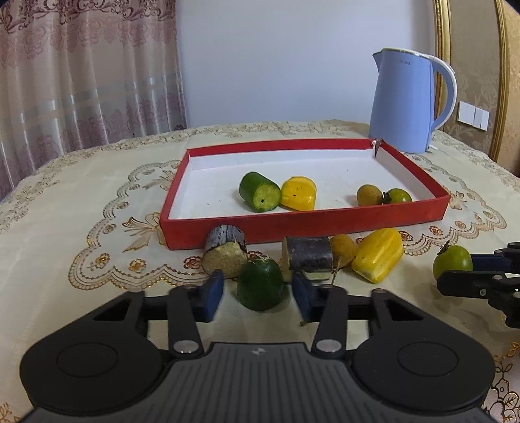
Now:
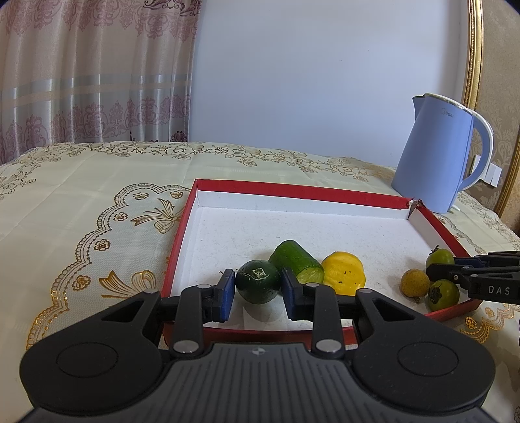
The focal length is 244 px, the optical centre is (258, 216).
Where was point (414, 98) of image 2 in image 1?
[374, 55]
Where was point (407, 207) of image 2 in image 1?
[371, 146]
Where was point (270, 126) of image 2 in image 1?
[261, 106]
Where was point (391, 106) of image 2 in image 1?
[370, 68]
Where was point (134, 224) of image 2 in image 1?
[145, 188]
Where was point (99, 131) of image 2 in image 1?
[105, 138]
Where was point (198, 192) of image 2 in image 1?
[191, 158]
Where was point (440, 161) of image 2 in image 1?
[405, 106]
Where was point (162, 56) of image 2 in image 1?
[149, 61]
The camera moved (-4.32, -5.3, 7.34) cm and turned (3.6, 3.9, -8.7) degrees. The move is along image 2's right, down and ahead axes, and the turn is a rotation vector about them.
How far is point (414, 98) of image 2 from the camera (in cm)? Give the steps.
Same point in image 1: (374, 55)
Lens distortion: too large to triangulate
Estimated depth ≈ 39.8 cm
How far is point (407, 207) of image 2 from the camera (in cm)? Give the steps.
Same point in image 1: (371, 146)
Lens distortion: too large to triangulate
Estimated depth ≈ 31.9 cm
